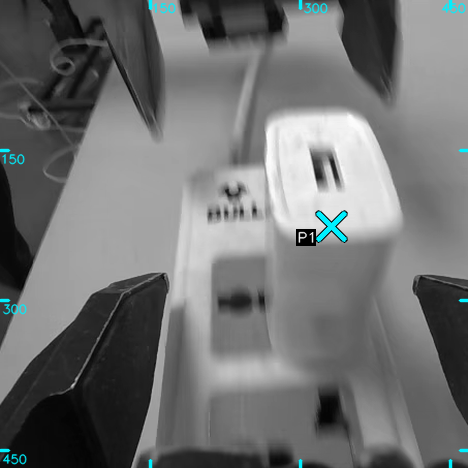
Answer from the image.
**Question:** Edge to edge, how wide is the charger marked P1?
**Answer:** The charger marked P1 is approximately 2.5cm in width.

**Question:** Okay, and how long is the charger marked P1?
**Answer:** The length of the charger marked P1 is about 6.4cm.

